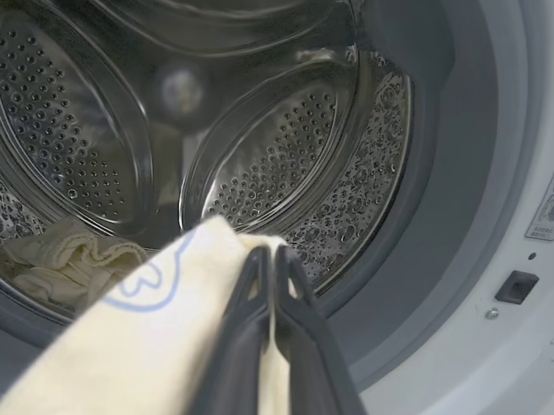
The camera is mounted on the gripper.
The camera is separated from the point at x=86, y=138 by 468 mm.
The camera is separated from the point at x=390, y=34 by 196 mm.
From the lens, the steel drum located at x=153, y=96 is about 455 mm away.
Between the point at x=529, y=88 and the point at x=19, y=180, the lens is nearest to the point at x=529, y=88.
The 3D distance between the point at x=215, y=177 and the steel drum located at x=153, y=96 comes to 134 mm.
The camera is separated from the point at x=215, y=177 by 512 mm.
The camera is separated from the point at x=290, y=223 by 533 mm.
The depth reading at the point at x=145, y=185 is 507 mm.
